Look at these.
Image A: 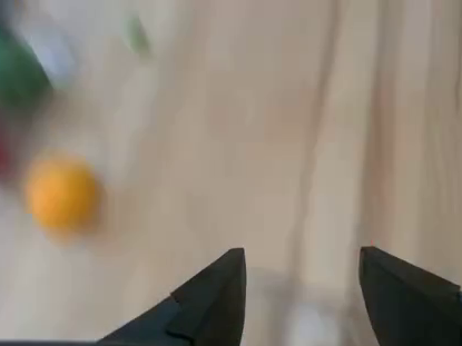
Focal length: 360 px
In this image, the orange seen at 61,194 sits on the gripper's left.
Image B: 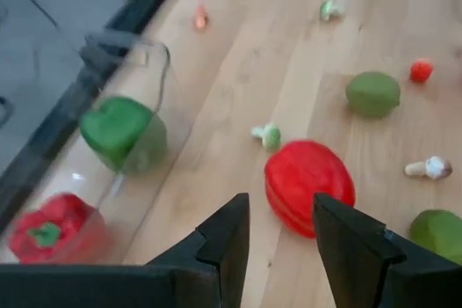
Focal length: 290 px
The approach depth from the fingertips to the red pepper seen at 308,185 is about 12 cm.
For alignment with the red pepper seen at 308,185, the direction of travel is right.
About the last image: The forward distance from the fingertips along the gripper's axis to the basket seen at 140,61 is 36 cm.
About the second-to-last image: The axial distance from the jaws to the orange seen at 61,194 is 21 cm.
